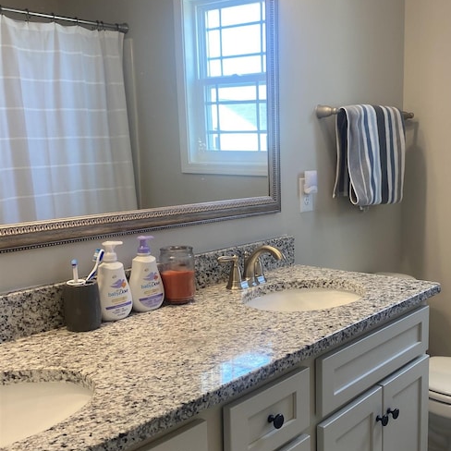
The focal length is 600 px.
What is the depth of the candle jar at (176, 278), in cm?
156.6
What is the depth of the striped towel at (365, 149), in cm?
224.8
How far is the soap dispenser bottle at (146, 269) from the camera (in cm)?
148.4
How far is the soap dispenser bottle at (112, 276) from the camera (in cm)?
139.4
